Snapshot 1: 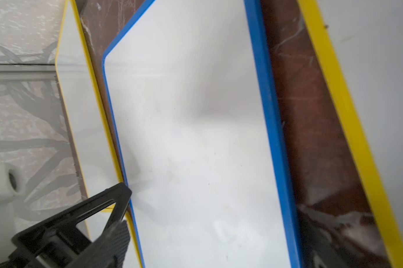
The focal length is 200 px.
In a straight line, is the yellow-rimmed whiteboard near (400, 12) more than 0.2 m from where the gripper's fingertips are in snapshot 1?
No.
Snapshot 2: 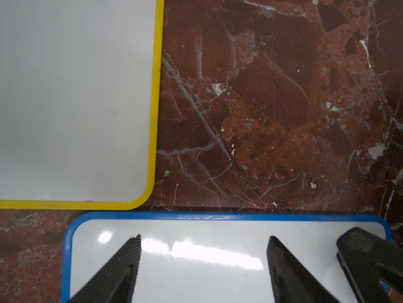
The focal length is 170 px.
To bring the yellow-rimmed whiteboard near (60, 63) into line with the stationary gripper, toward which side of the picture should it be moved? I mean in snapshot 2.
Right.
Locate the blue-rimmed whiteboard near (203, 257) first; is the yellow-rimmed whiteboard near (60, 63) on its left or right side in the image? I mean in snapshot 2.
Left.
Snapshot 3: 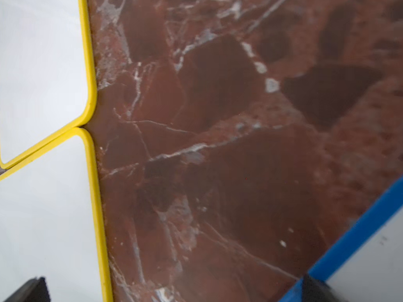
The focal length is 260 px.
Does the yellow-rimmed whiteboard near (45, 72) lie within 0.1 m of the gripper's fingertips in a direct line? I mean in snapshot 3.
No.
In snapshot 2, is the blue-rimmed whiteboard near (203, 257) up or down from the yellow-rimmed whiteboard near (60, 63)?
Down.
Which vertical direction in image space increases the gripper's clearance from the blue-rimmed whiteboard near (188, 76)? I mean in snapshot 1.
Down.
